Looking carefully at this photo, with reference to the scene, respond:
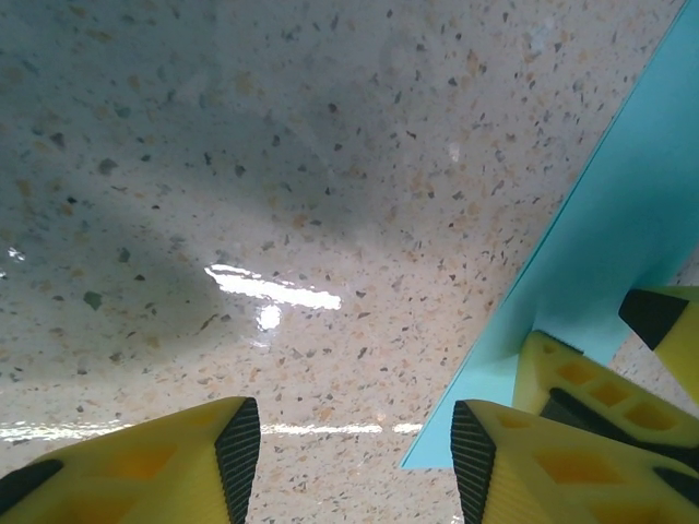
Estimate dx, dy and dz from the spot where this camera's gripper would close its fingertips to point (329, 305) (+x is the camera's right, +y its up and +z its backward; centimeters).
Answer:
(-0.7, 2.2, -2.2)

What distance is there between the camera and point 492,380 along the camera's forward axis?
0.547 feet

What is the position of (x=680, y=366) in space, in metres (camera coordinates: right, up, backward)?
(0.135, -0.043, -0.171)

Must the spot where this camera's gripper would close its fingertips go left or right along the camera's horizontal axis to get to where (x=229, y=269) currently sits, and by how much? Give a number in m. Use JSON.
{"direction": "left", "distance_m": 0.029}

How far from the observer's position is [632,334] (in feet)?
0.66

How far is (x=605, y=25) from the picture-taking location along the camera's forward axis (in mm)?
109

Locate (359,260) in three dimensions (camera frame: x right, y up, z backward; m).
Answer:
(0.003, 0.000, -0.112)

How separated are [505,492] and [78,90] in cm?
9.4

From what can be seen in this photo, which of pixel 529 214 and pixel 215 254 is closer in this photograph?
pixel 215 254

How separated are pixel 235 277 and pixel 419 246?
1.98 inches

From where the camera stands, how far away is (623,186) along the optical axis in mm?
143

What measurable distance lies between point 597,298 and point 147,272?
16.5 centimetres

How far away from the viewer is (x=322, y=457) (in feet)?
0.48

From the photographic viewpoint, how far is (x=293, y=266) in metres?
0.10

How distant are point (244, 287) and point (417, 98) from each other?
2.35 inches

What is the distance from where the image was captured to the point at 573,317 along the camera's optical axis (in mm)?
170

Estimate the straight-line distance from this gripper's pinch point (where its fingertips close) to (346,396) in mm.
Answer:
43

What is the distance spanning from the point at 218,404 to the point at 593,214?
13.2 centimetres

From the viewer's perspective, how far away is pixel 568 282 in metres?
0.16

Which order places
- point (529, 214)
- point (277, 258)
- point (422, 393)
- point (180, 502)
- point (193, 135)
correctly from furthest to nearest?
point (422, 393) > point (529, 214) > point (277, 258) > point (193, 135) > point (180, 502)

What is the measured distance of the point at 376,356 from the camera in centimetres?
13.2

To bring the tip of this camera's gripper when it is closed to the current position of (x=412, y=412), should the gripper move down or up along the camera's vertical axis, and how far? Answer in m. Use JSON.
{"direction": "down", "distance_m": 0.021}

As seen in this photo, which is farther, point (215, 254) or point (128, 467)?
point (215, 254)

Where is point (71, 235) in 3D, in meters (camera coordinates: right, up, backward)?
(-0.053, 0.005, -0.080)

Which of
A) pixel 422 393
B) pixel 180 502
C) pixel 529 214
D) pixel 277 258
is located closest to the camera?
pixel 180 502

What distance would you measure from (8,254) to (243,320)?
0.160 ft
